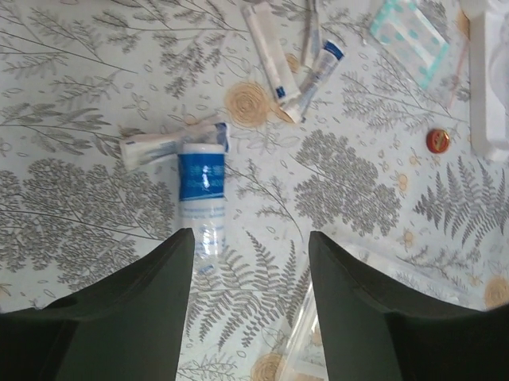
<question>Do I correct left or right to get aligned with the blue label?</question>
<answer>The blue label? left.</answer>
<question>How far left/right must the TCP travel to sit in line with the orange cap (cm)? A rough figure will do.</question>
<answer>19 centimeters right to line up with the orange cap.</answer>
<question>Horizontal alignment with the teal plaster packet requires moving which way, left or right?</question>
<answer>Hmm, right.</answer>
